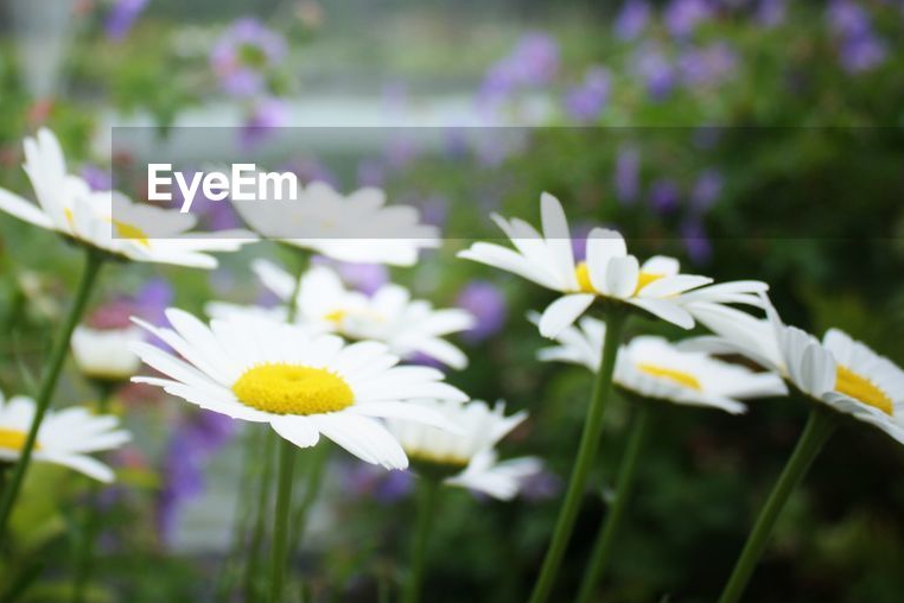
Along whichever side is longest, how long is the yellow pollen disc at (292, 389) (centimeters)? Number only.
2.1

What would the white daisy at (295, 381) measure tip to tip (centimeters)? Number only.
5.5

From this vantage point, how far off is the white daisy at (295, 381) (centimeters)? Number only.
22.0

